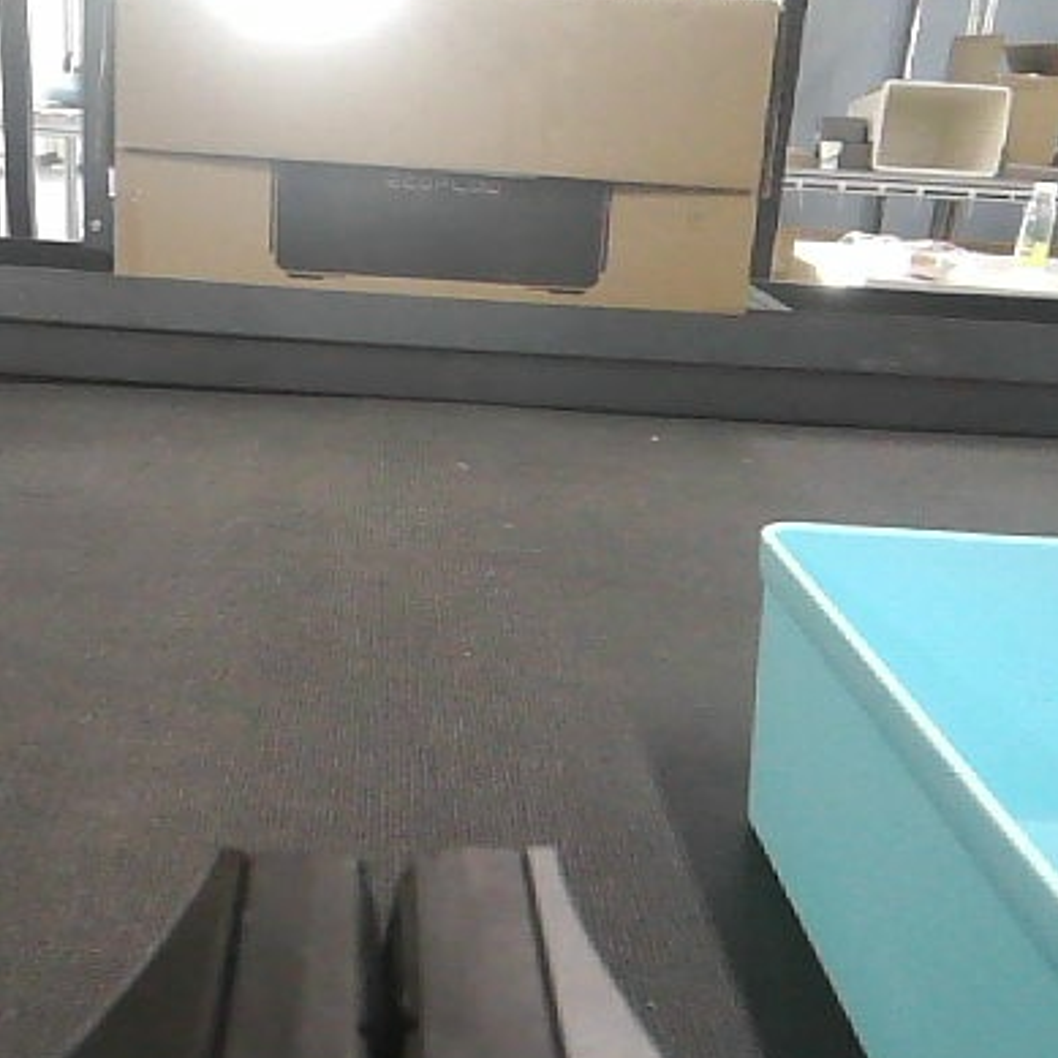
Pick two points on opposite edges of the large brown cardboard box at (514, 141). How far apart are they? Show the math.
Actual span ≈ 45.5 cm
Endpoints: (117, 116), (760, 157)
Span in the image = √((760 − 117)² + (157 − 116)²) = 644 px
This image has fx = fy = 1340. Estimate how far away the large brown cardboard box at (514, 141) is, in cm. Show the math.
Depth = focal length × actual span / span in the image = 1340 × 45.5 / 644 = 94.7 cm
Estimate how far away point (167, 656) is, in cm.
54.8
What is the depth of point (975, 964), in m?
0.28
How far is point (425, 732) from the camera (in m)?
0.50
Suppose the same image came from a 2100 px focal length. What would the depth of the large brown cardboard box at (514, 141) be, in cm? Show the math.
Depth = focal length × actual span / span in the image = 2100 × 45.5 / 644 = 148.4 cm
